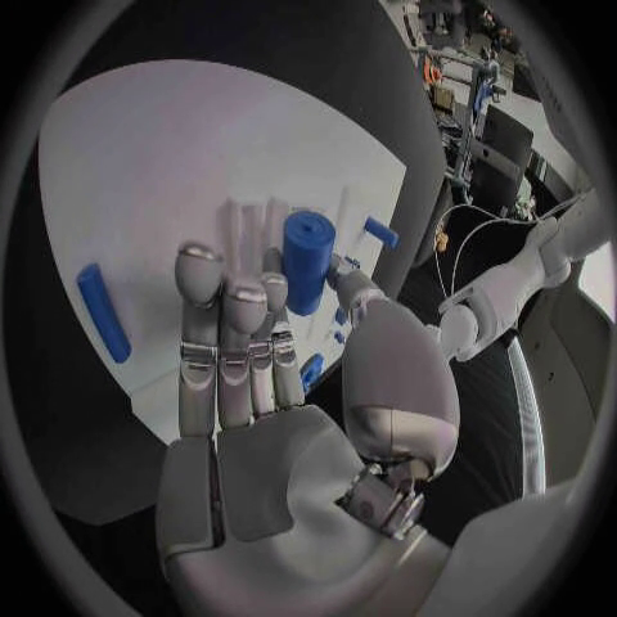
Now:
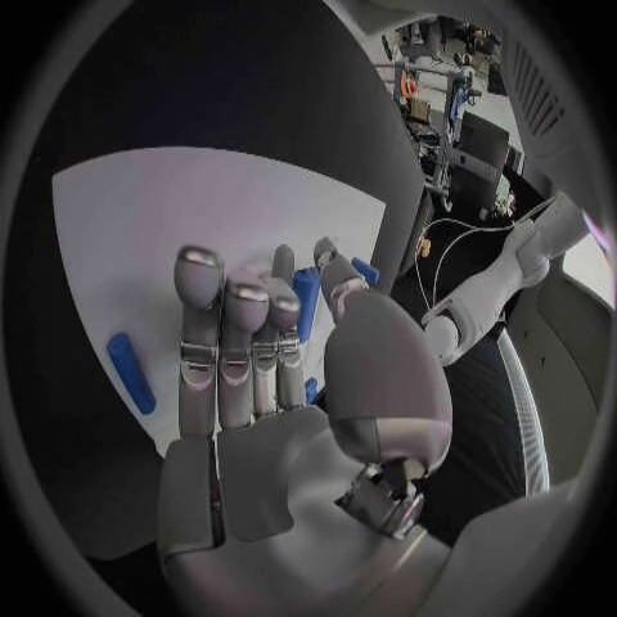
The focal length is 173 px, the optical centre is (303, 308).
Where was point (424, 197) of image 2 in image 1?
[445, 187]
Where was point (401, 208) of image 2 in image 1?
[422, 181]
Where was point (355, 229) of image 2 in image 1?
[374, 186]
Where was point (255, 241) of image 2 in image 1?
[256, 164]
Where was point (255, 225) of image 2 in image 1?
[256, 146]
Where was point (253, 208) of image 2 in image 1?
[255, 126]
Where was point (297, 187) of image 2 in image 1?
[309, 114]
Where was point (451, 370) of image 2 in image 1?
[462, 371]
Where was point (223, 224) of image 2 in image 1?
[217, 137]
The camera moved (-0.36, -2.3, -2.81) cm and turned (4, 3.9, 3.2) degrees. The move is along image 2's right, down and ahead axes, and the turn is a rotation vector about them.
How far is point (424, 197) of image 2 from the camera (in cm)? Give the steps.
Match in image 1: (445, 187)
Lens distortion: too large to triangulate
Estimated depth ≈ 110.2 cm
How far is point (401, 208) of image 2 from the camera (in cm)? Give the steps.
Match in image 1: (422, 181)
Lens distortion: too large to triangulate
Estimated depth ≈ 37.2 cm
